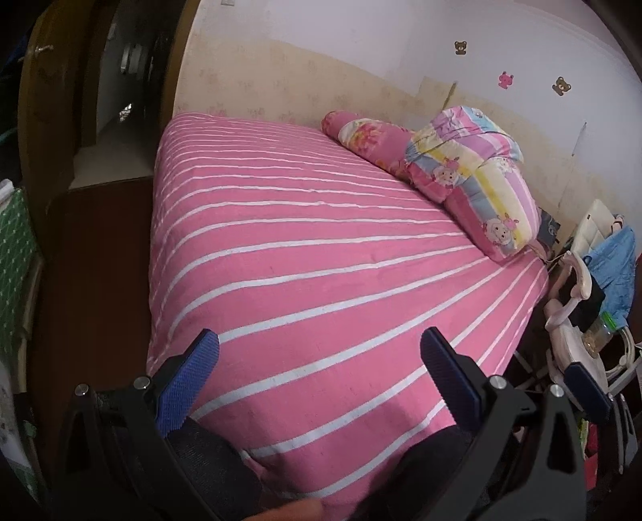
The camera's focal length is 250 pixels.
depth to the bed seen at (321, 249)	16.5 inches
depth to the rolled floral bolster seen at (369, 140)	40.8 inches
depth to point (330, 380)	9.6 inches
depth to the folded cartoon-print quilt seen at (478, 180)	27.0 inches
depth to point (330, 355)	10.4 inches
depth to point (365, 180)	31.8 inches
